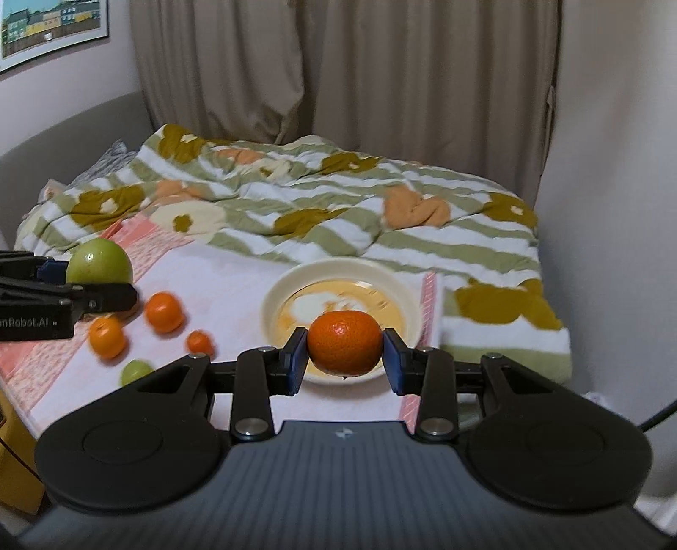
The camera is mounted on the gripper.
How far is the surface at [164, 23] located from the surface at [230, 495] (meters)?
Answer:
1.948 meters
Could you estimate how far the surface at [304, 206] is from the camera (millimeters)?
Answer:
1005 millimeters
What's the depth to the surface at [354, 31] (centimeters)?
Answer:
112.8 centimeters
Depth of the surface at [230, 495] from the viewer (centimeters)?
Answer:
3.7 centimeters
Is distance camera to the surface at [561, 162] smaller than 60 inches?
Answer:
yes
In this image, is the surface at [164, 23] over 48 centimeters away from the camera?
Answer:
yes
